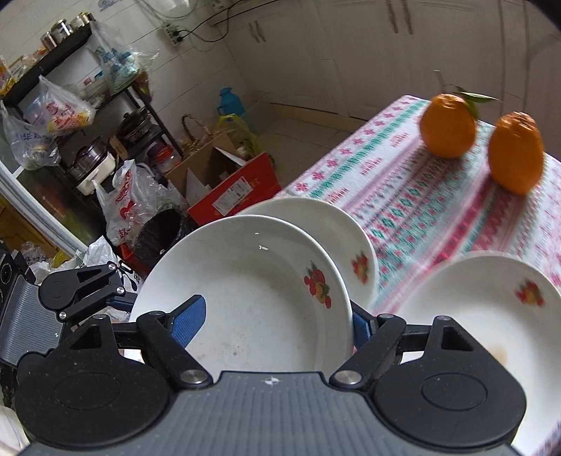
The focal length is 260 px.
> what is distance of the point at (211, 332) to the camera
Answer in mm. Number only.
170
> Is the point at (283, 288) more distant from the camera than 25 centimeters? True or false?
false
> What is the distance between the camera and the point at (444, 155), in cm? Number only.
26.1
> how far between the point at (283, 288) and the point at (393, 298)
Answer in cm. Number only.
11.1
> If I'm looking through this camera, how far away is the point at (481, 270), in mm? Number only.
161
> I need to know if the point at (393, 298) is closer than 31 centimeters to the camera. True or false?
true
